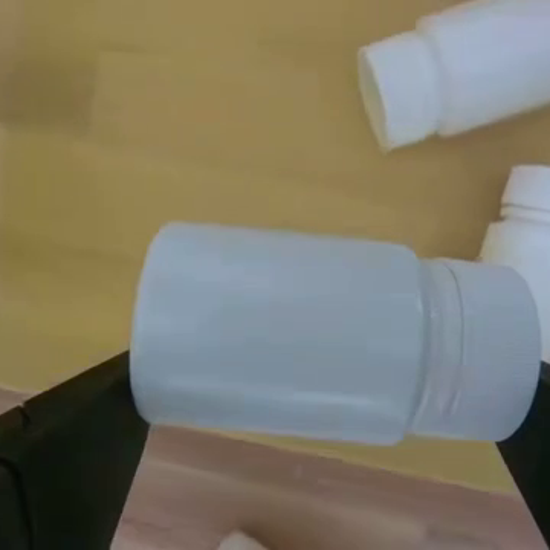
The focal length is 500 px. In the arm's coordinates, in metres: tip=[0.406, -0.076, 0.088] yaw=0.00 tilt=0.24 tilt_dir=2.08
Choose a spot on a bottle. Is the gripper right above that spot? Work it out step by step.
Bottle: at (315, 336)
Spot straight below the gripper: (319, 362)
Error right in the picture ≈ 0.000 m
Error up in the picture ≈ 0.013 m
Picture right, in the arm's axes = (cos(yaw), sin(yaw)) = (cos(0.00), sin(0.00)) = (1.000, 0.000)
Picture up, in the arm's axes = (-sin(yaw), cos(yaw)) = (0.000, 1.000)
Move = error right × picture right + error up × picture up = 0.000 × (1.000, 0.000) + 0.013 × (0.000, 1.000) = (0.000, 0.013) m
New position = tip + move = (0.406, -0.076) + (0.000, 0.013) = (0.406, -0.063) m
Distance to move = √(0.000² + 0.013²) = 0.013 m
Lined up (within 0.02 m)? 0.013 < 0.02, so yes
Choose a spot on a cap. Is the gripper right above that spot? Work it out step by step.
Cap: at (399, 77)
Spot straight below the gripper: (319, 362)
Error right in the picture ≈ 0.022 m
Error up in the picture ≈ 0.073 m
Picture right, in the arm's axes = (cos(yaw), sin(yaw)) = (cos(0.00), sin(0.00)) = (1.000, 0.000)
Picture up, in the arm's axes = (-sin(yaw), cos(yaw)) = (0.000, 1.000)
Move = error right × picture right + error up × picture up = 0.022 × (1.000, 0.000) + 0.073 × (0.000, 1.000) = (0.022, 0.073) m
New position = tip + move = (0.406, -0.076) + (0.022, 0.073) = (0.428, -0.003) m
Distance to move = √(0.022² + 0.073²) = 0.076 m
Lined up (within 0.02 m)? 0.076 ≥ 0.02, so no
